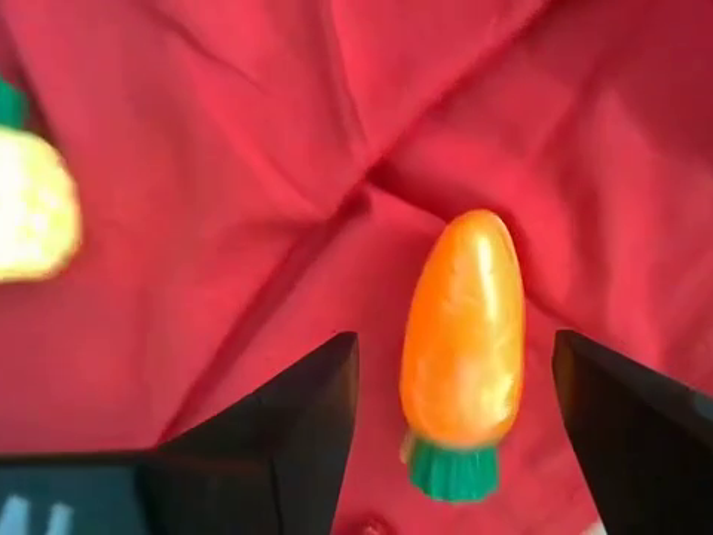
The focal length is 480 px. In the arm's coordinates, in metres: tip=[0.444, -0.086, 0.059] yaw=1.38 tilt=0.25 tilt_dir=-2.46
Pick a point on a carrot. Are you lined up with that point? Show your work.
Carrot: pixel (461, 366)
Spot straight below the gripper: (472, 314)
Offset right in the image ≈ -0.003 m
Offset up in the image ≈ -0.016 m
Image right, in the arm's axes = (cos(yaw), sin(yaw)) = (cos(1.38), sin(1.38)) = (0.190, 0.982)
Image up, in the arm's axes = (-sin(yaw), cos(yaw)) = (-0.982, 0.190)
Move = offset right × image right + offset up × image up = -0.003 × (0.190, 0.982) + (-0.016) × (-0.982, 0.190) = (0.015, -0.006) m
Goal = tip + move = (0.444, -0.086) + (0.015, -0.006) = (0.459, -0.092) m
Length of the move = √(0.015² + (-0.006)²) = 0.016 m
Lined up (within 0.02 m)? 0.016 < 0.02, so yes
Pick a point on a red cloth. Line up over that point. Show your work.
Red cloth: pixel (280, 131)
Spot straight below the gripper: (472, 314)
Offset right in the image ≈ -0.063 m
Offset up in the image ≈ 0.052 m
Image right, in the arm's axes = (cos(yaw), sin(yaw)) = (cos(1.38), sin(1.38)) = (0.190, 0.982)
Image up, in the arm's axes = (-sin(yaw), cos(yaw)) = (-0.982, 0.190)
Move = offset right × image right + offset up × image up = -0.063 × (0.190, 0.982) + 0.052 × (-0.982, 0.190) = (-0.063, -0.052) m
Goal = tip + move = (0.444, -0.086) + (-0.063, -0.052) = (0.381, -0.138) m
Length of the move = √((-0.063)² + (-0.052)²) = 0.082 m
Lined up before the move (within 0.02 m)? 0.082 ≥ 0.02, so no
